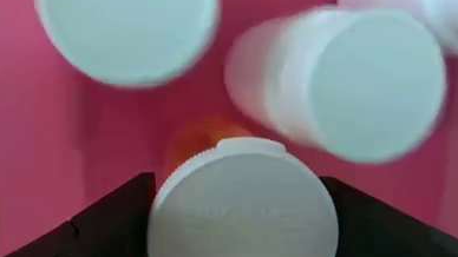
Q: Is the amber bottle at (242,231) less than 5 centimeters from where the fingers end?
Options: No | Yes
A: Yes
